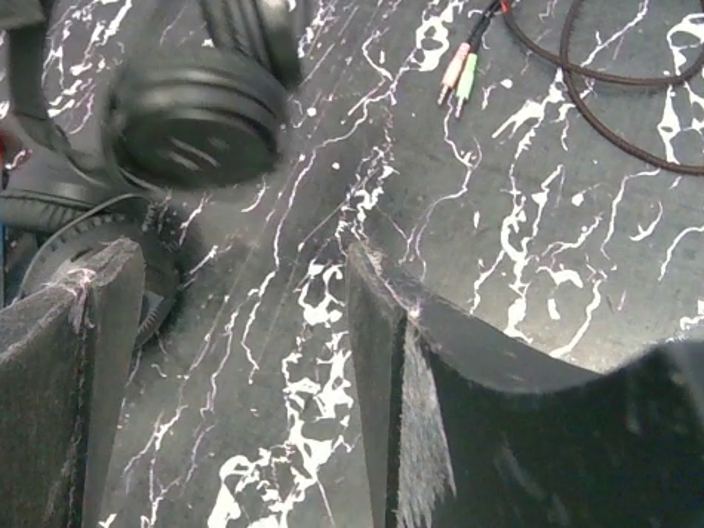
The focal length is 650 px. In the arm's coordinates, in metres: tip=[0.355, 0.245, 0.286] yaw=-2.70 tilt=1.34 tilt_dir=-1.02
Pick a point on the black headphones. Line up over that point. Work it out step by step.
Black headphones: pixel (191, 113)
Going straight down, the gripper lands at: (437, 390)
Offset right in the image ~ -0.045 m
Offset up in the image ~ 0.078 m
Image right, in the arm's axes = (cos(yaw), sin(yaw)) = (cos(-2.70), sin(-2.70)) = (-0.904, -0.427)
Image up, in the arm's axes = (-sin(yaw), cos(yaw)) = (0.427, -0.904)
Move = offset right * image right + offset up * image up = -0.045 * (-0.904, -0.427) + 0.078 * (0.427, -0.904) = (0.074, -0.051) m
New position = tip + move = (0.355, 0.245) + (0.074, -0.051) = (0.429, 0.194) m
Distance to move = sqrt(0.074**2 + (-0.051)**2) = 0.090 m
Already lined up (within 0.02 m)? 0.090 >= 0.02, so no
